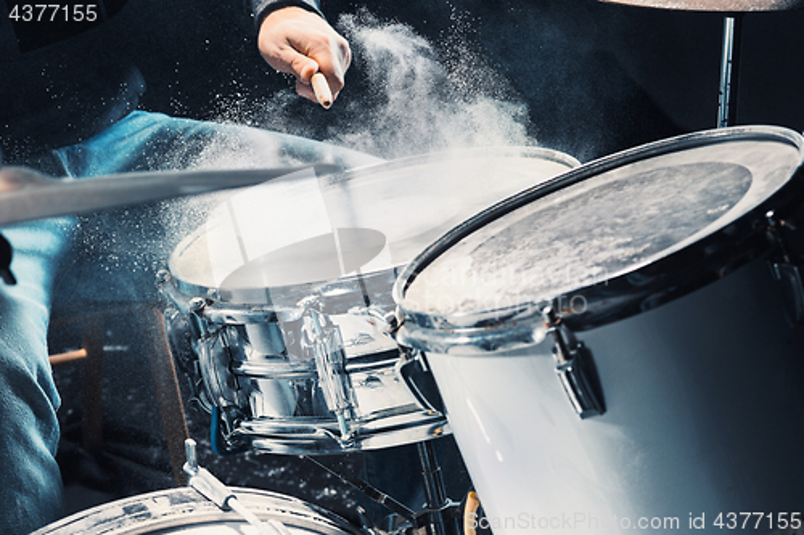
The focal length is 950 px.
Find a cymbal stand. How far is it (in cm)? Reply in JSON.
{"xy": [730, 71], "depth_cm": 104.8}
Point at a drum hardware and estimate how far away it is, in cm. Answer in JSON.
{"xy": [330, 367], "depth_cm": 74.5}
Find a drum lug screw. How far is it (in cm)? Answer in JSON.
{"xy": [573, 367], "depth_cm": 58.6}
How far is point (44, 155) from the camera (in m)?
1.101
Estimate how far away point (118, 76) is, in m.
1.133
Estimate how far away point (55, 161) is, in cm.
110.3
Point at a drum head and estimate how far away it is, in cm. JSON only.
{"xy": [348, 222], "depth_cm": 91.2}
